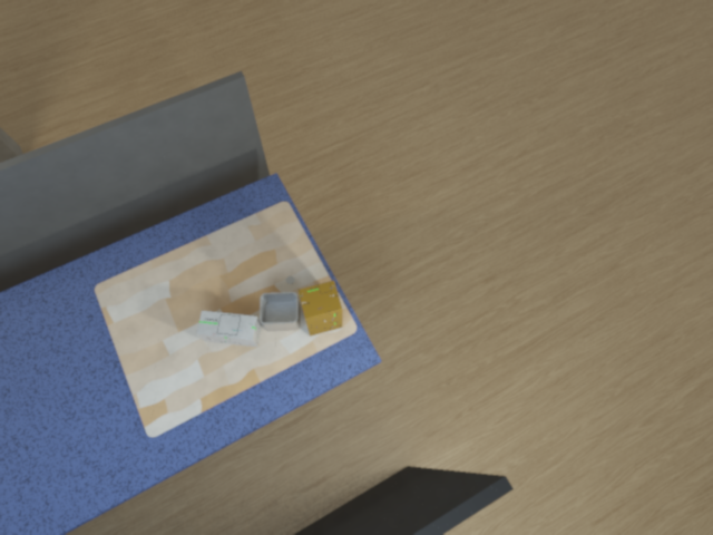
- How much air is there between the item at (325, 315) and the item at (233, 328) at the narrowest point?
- 11 centimeters.
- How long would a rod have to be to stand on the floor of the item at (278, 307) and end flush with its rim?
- 6 centimeters.
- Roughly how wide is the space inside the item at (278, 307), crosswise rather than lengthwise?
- 7 centimeters.
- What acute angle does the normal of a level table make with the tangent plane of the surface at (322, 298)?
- 90 degrees.
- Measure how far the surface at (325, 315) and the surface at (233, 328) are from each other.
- 22 centimeters.
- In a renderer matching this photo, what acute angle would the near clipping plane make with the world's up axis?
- 68 degrees.
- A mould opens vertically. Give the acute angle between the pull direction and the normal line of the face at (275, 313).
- 0 degrees.
